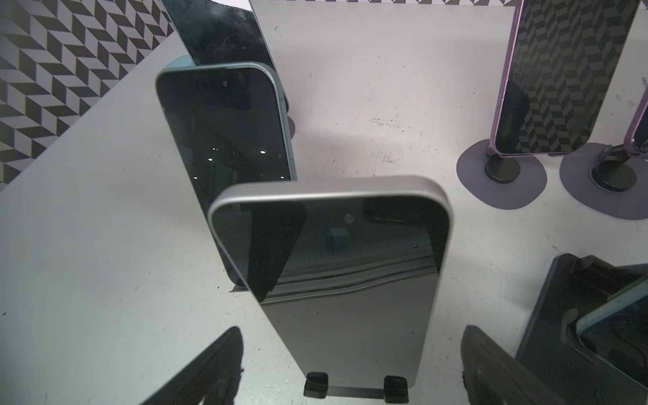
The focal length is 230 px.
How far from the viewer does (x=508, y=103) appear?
0.539ft

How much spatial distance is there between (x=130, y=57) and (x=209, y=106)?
0.574 metres

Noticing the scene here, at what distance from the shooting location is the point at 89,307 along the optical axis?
24.1 cm

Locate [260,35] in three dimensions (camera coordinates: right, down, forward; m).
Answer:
(-0.085, -0.164, 0.221)

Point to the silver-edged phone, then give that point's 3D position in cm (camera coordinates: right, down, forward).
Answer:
[333, 252], at (-0.4, 1.2, 7.3)

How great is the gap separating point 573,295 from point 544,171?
4.61 inches

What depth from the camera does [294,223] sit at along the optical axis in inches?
2.61

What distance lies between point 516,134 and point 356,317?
17.6cm

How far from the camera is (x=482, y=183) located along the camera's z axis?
0.770ft

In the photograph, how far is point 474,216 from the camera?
222 mm

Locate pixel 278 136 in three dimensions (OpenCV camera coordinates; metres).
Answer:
(-0.037, -0.040, 0.126)

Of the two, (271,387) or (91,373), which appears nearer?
(271,387)

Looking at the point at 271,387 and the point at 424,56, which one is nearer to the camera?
the point at 271,387

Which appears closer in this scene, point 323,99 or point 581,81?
point 581,81

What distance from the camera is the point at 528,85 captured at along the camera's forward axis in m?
0.158

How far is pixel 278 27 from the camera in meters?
0.459

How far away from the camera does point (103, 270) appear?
0.259m

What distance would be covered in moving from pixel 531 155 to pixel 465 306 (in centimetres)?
12.6
